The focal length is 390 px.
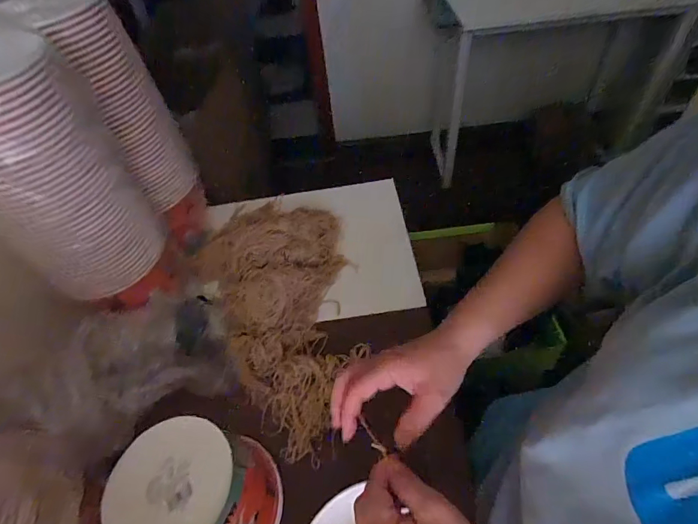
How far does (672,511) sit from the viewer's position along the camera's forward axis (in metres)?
0.196

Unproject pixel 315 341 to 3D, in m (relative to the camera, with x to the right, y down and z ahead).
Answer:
(-0.054, 0.129, 0.637)

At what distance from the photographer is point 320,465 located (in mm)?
516

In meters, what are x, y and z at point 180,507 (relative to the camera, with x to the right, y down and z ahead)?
(-0.166, 0.241, 0.386)

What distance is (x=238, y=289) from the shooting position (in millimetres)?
670

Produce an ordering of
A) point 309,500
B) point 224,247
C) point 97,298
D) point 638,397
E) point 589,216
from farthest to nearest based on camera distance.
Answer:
point 224,247, point 97,298, point 309,500, point 589,216, point 638,397

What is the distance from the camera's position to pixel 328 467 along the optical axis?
516 mm

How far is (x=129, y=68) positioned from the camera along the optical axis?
0.586 m

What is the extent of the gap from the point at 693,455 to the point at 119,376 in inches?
22.92

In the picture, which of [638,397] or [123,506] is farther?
[123,506]

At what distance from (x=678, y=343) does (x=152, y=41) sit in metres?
0.802

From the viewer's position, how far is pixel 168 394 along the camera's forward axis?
541mm

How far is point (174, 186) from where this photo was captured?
67.6 cm

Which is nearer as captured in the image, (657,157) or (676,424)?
(676,424)

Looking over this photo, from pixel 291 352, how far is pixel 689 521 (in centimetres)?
49.9

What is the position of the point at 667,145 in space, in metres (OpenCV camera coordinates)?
(0.214, -0.078, 0.264)

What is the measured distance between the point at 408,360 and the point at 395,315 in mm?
301

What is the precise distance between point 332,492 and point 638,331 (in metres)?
0.412

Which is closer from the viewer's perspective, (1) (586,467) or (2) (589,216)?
(1) (586,467)

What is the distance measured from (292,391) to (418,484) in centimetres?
30.1

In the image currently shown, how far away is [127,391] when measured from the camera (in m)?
0.520

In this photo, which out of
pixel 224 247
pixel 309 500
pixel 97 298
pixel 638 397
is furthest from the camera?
pixel 224 247

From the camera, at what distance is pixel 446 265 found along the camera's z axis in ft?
3.072
